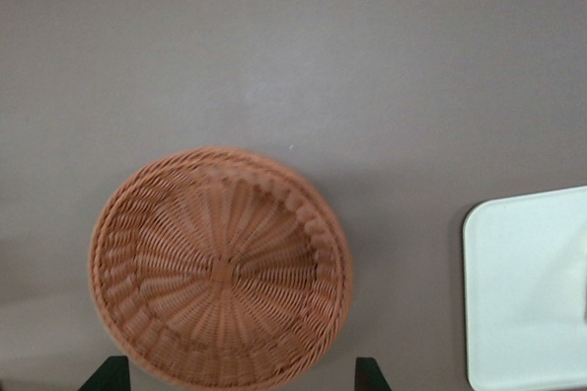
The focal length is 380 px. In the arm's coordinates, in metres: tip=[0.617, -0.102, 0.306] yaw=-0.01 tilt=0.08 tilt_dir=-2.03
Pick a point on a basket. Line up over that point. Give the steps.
Basket: pixel (221, 270)
Spot straight below the gripper: (270, 225)
Offset right in the picture: about -0.061 m
Offset up in the picture: about -0.055 m
Picture right, in the arm's axes = (cos(yaw), sin(yaw)) = (cos(-0.01), sin(-0.01)) = (1.000, -0.010)
Picture up, in the arm's axes = (-sin(yaw), cos(yaw)) = (0.010, 1.000)
Move = offset right * picture right + offset up * picture up = -0.061 * (1.000, -0.010) + (-0.055) * (0.010, 1.000) = (-0.062, -0.054) m
New position = tip + move = (0.617, -0.102) + (-0.062, -0.054) = (0.555, -0.156) m
Distance to move = sqrt((-0.062)^2 + (-0.054)^2) = 0.082 m
Lined up already (within 0.02 m)? 0.082 >= 0.02, so no
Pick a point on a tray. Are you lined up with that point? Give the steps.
Tray: pixel (518, 294)
Spot straight below the gripper: (270, 225)
Offset right in the picture: about 0.306 m
Offset up in the picture: about -0.093 m
Picture right, in the arm's axes = (cos(yaw), sin(yaw)) = (cos(-0.01), sin(-0.01)) = (1.000, -0.010)
Picture up, in the arm's axes = (-sin(yaw), cos(yaw)) = (0.010, 1.000)
Move = offset right * picture right + offset up * picture up = 0.306 * (1.000, -0.010) + (-0.093) * (0.010, 1.000) = (0.305, -0.096) m
New position = tip + move = (0.617, -0.102) + (0.305, -0.096) = (0.922, -0.198) m
Distance to move = sqrt(0.305^2 + (-0.096)^2) = 0.320 m
Lined up (within 0.02 m)? 0.320 >= 0.02, so no
